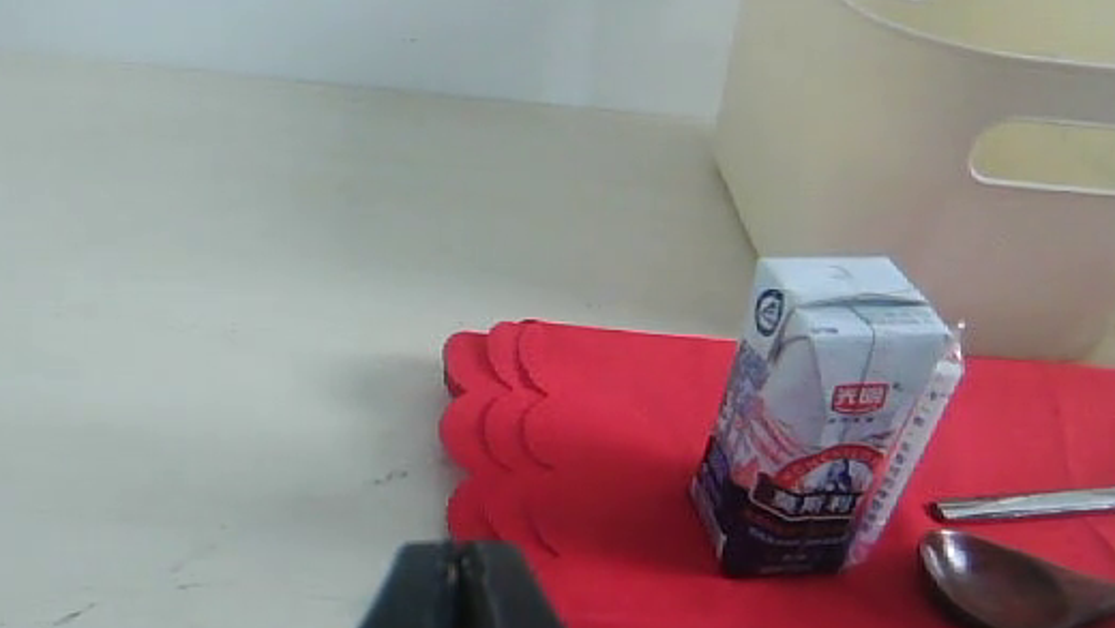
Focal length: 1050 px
1. Taking x to grow rightward, would the offset dx = x_object - x_centre for the milk carton at (843, 348) be positive or negative?
positive
2. Would someone who claims the milk carton at (843, 348) lies right of the image centre be mistaken?
no
